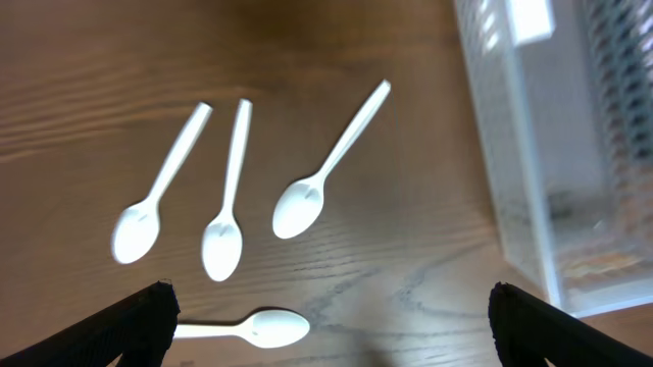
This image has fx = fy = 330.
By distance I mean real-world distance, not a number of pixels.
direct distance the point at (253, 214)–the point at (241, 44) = 15.3 centimeters
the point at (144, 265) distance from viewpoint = 31.0 centimeters
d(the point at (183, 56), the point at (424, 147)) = 23.1 centimeters
